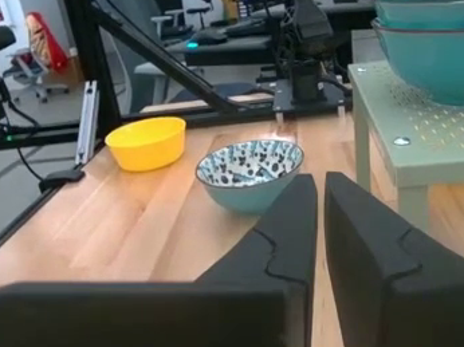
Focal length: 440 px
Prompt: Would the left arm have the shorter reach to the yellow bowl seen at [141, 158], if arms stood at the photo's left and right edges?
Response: yes

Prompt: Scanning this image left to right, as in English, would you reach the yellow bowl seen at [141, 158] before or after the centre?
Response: before

